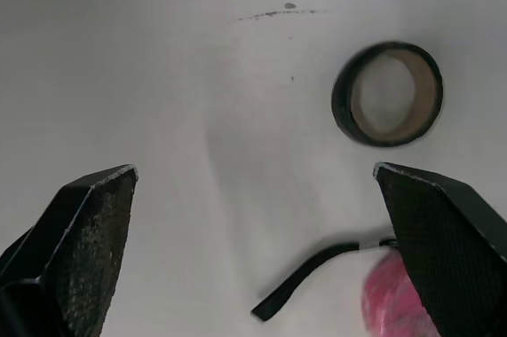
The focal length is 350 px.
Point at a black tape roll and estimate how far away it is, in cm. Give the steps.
Position in the image: (421, 65)
Edge pixels: (332, 94), (442, 94)
Apparent size = 442 − 332 = 110 px
Actual size ≈ 4.7 cm
Depth = focal length × actual size / apparent size = 350 × 4.7 / 110 = 15.0 cm
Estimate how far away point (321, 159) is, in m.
0.148
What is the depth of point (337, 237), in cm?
15.4
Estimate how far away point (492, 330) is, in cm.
6.1
